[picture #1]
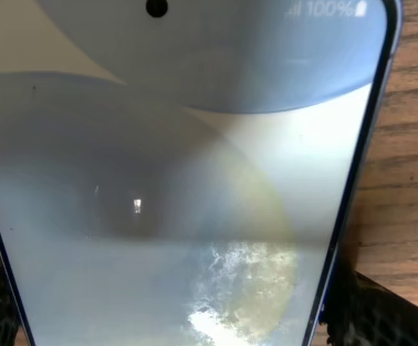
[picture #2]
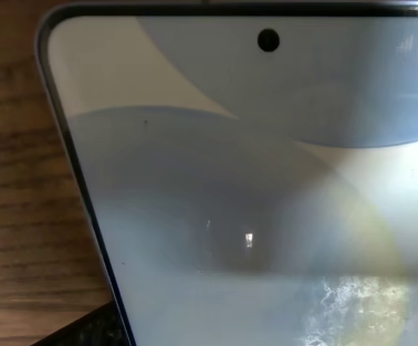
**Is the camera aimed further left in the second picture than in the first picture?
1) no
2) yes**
2

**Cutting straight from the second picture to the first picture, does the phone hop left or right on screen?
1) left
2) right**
1

